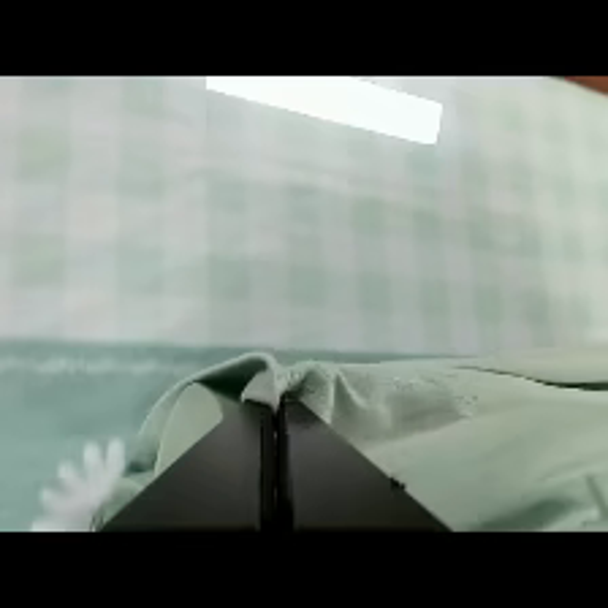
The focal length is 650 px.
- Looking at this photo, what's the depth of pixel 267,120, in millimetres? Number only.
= 621
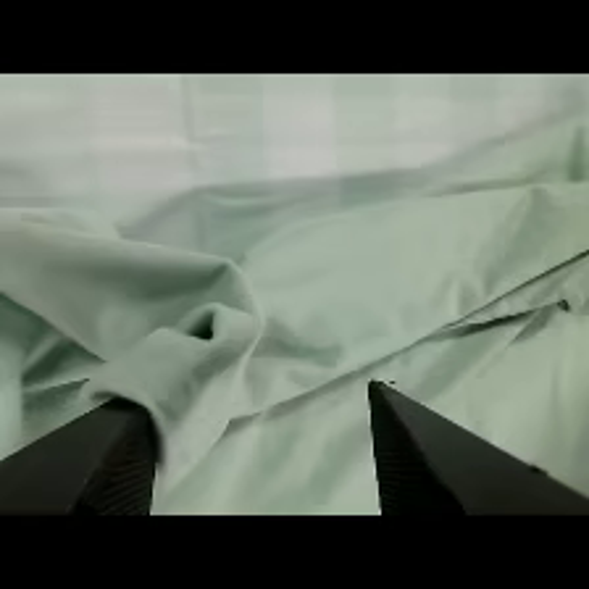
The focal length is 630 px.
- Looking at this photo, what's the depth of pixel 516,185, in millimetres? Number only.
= 380
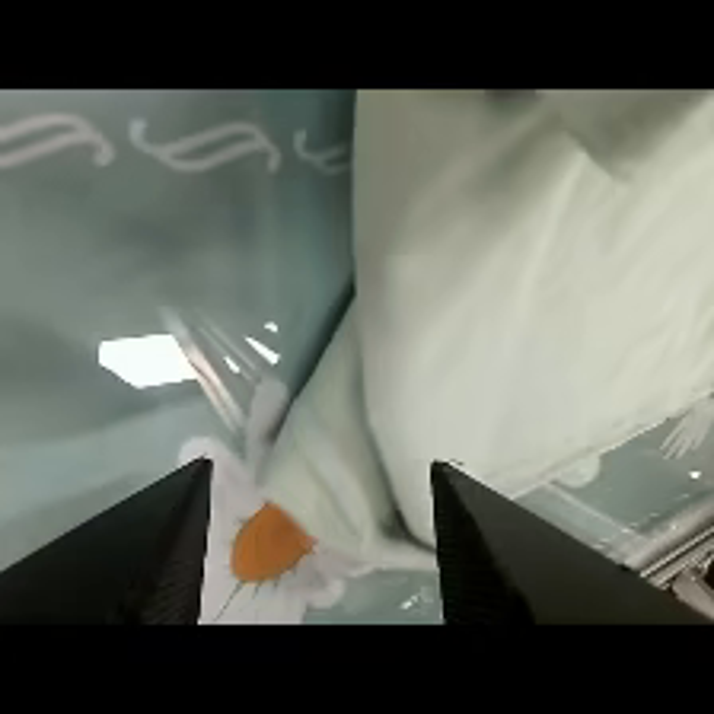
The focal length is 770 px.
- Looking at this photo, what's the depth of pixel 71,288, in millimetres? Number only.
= 146
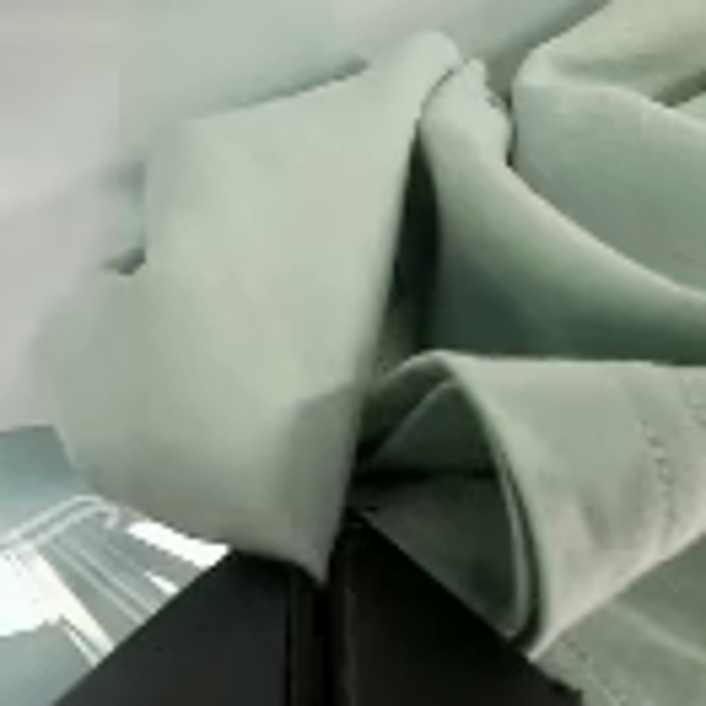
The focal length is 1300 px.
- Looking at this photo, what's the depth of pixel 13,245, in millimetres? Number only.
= 194
